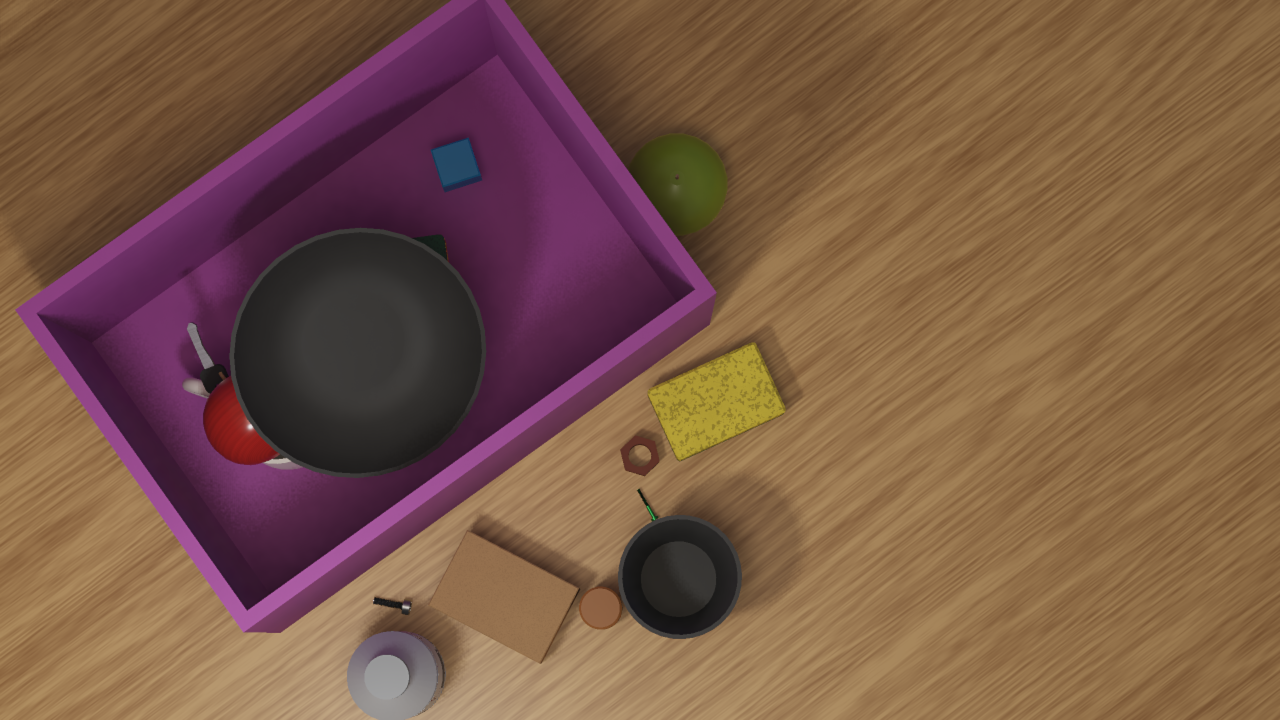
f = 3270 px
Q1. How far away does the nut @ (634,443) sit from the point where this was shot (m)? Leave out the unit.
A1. 2.35

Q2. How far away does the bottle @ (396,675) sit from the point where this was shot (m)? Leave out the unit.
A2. 2.20

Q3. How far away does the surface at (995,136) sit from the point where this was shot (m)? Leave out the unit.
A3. 2.38

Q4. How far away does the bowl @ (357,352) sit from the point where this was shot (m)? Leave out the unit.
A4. 2.24

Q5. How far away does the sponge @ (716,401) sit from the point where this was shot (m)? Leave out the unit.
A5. 2.33

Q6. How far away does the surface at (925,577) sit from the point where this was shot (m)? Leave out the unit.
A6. 2.35

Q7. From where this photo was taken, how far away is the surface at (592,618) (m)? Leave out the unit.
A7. 2.29

